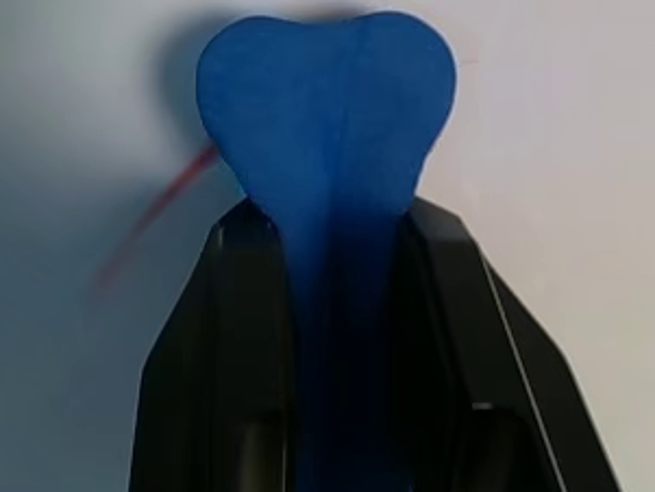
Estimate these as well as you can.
**Question:** In terms of distance from the camera, does the surface at column 279, row 447 exceed the eraser at column 329, row 140?
[A] No
[B] Yes
**Answer:** [A]

**Question:** Work out which of the surface at column 366, row 453 and the surface at column 608, row 146 is closer to the camera.
[A] the surface at column 366, row 453
[B] the surface at column 608, row 146
**Answer:** [A]

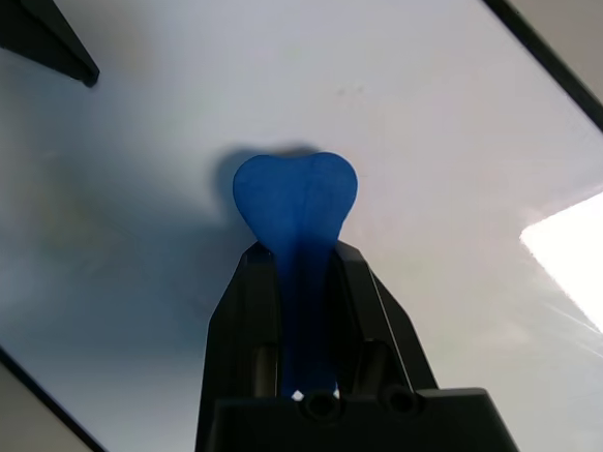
**Question:** In terms of distance from the camera, does the surface at column 244, row 285 exceed the blue eraser at column 294, row 203?
[A] Yes
[B] No
**Answer:** [B]

**Question:** Work out which of the surface at column 230, row 159 and the surface at column 385, row 357 is closer to the camera.
[A] the surface at column 230, row 159
[B] the surface at column 385, row 357
**Answer:** [B]

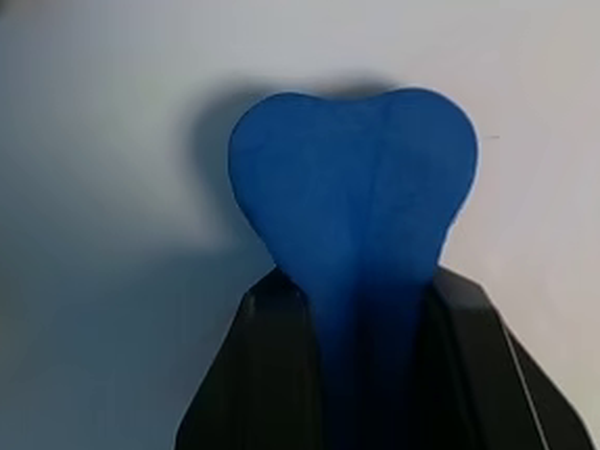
**Question:** In terms of distance from the camera, does the blue eraser at column 352, row 191 exceed the surface at column 542, row 335?
[A] Yes
[B] No
**Answer:** [B]

**Question:** Work out which of the surface at column 208, row 201 and the surface at column 262, row 214 is closer to the camera.
[A] the surface at column 208, row 201
[B] the surface at column 262, row 214
**Answer:** [B]

